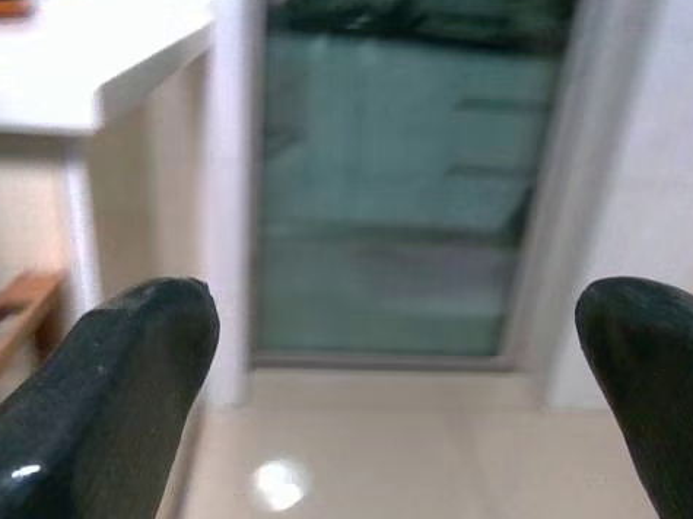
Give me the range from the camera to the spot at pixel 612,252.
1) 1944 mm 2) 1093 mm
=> 2) 1093 mm
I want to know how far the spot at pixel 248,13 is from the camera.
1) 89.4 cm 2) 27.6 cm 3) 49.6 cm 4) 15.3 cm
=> 1) 89.4 cm
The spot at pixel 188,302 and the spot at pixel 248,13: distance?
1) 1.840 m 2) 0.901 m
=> 2) 0.901 m
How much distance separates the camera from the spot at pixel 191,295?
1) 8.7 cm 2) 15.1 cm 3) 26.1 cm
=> 1) 8.7 cm
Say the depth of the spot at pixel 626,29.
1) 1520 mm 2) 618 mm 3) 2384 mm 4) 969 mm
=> 4) 969 mm
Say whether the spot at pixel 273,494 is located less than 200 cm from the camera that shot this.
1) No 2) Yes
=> 2) Yes
